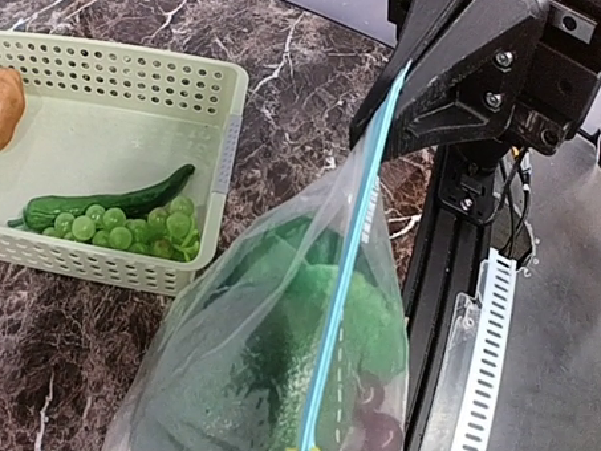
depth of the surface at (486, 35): 13 cm
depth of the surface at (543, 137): 17 cm
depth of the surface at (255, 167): 45 cm
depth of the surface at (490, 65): 15 cm
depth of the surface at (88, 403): 30 cm
